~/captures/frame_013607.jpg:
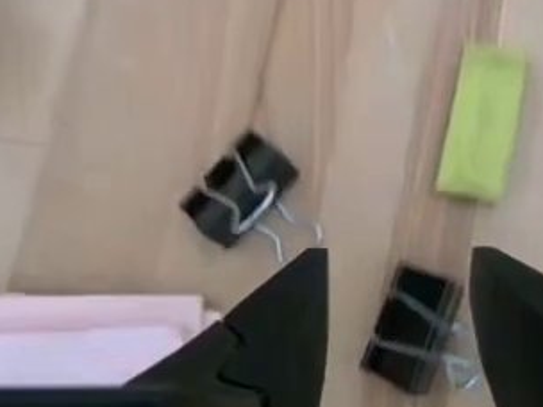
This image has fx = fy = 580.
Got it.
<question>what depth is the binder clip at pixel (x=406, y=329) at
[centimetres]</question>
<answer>Approx. 15.8 cm.</answer>
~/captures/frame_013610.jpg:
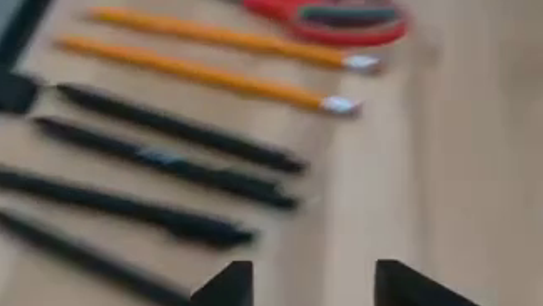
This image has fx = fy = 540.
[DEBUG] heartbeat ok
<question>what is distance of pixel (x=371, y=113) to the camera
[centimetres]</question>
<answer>Approx. 29.6 cm.</answer>
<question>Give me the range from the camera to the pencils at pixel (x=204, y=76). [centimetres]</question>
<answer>Approx. 30.0 cm.</answer>
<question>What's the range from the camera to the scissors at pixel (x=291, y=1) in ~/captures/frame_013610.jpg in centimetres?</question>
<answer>Approx. 33.3 cm.</answer>
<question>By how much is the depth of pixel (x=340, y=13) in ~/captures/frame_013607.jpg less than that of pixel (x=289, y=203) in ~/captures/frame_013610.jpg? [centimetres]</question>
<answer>7.3 cm.</answer>
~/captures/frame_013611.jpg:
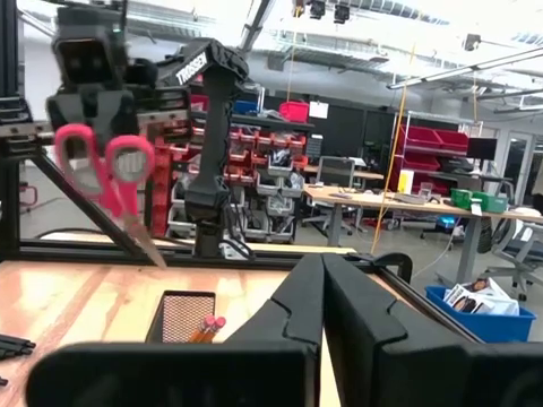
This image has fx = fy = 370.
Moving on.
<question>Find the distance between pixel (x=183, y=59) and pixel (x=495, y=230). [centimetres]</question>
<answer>Approx. 331.4 cm.</answer>
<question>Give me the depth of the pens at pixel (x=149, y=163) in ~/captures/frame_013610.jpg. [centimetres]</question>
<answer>Approx. 26.2 cm.</answer>
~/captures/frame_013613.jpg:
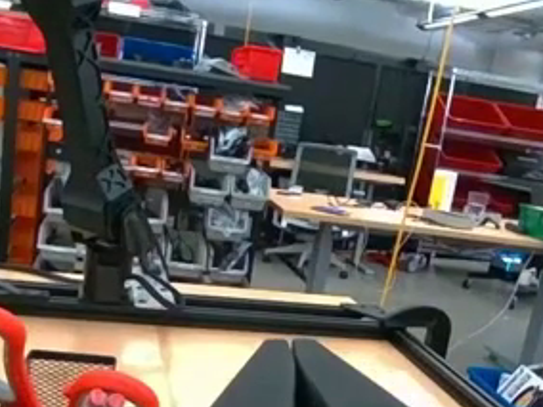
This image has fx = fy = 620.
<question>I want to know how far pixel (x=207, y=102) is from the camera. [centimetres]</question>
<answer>Approx. 235.2 cm.</answer>
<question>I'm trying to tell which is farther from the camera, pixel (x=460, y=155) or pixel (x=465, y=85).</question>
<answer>Pixel (x=465, y=85).</answer>
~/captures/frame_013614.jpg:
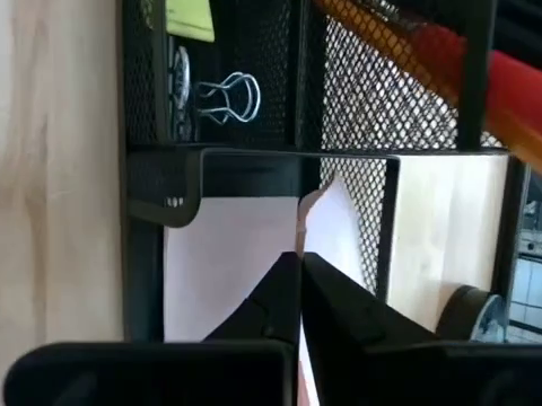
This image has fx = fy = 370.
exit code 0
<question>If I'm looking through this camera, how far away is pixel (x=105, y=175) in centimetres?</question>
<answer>Approx. 12.7 cm.</answer>
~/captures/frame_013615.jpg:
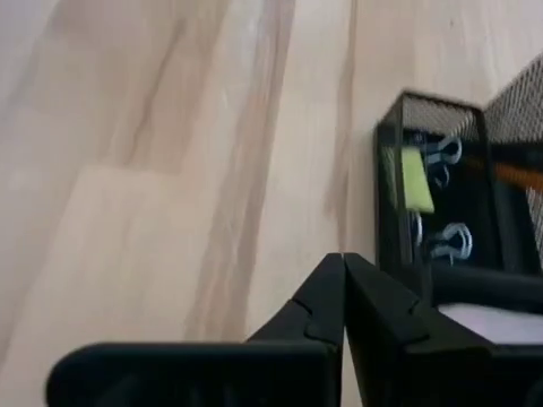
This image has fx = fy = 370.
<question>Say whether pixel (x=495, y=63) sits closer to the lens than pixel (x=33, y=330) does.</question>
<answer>No.</answer>
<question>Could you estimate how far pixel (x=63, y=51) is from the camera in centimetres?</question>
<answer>Approx. 21.5 cm.</answer>
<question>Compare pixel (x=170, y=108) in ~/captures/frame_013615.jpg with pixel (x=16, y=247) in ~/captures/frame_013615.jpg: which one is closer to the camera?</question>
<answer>Pixel (x=16, y=247) in ~/captures/frame_013615.jpg.</answer>
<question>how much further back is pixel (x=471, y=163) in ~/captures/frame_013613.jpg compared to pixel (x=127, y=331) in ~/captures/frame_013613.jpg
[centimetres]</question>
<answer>Approx. 305.7 cm.</answer>
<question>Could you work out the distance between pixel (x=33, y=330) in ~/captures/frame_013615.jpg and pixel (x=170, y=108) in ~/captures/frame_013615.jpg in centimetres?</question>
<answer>Approx. 12.6 cm.</answer>
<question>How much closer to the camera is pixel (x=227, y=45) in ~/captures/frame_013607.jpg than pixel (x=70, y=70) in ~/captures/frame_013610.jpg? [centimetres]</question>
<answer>11.2 cm.</answer>
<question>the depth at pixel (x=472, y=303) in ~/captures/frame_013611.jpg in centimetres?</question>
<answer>Approx. 217.7 cm.</answer>
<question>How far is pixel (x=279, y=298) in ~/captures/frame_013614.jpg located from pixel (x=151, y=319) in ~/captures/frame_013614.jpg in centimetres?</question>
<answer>Approx. 9.5 cm.</answer>
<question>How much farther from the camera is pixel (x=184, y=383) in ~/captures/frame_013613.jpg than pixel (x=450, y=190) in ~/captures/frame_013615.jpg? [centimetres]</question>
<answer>36.9 cm.</answer>
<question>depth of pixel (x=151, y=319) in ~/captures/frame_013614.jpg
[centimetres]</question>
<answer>Approx. 14.8 cm.</answer>
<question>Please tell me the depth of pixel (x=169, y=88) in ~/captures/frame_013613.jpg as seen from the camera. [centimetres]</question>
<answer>Approx. 234.9 cm.</answer>
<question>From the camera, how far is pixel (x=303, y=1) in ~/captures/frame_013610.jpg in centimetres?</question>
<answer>Approx. 33.3 cm.</answer>
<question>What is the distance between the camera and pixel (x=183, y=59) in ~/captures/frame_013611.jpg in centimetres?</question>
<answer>Approx. 56.3 cm.</answer>
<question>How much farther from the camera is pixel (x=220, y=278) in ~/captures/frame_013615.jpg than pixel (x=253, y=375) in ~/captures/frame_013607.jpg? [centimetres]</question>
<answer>11.9 cm.</answer>
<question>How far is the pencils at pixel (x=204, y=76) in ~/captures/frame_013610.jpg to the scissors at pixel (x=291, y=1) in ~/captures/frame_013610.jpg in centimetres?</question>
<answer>Approx. 7.7 cm.</answer>
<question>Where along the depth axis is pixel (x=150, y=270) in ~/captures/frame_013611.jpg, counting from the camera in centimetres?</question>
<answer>Approx. 67.5 cm.</answer>
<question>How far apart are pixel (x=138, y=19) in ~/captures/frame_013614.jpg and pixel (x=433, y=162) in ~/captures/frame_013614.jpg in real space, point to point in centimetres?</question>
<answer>Approx. 28.1 cm.</answer>
